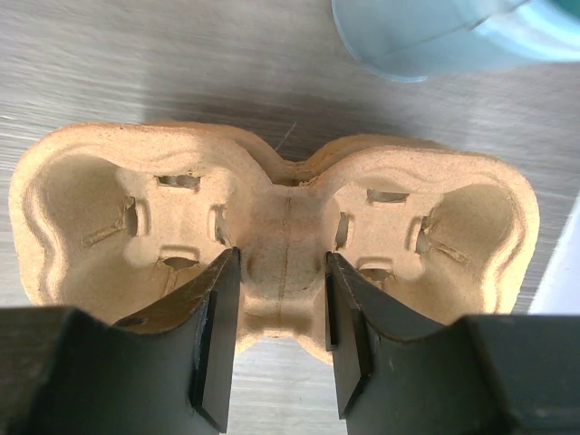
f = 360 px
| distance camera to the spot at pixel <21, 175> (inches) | 5.0 |
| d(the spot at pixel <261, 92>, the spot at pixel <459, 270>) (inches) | 6.3 |
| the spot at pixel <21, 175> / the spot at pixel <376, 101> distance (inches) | 8.1 |
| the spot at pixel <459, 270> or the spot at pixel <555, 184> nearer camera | spot at pixel <459, 270> |
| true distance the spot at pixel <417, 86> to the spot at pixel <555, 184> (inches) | 5.5 |
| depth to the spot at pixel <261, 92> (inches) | 9.2 |
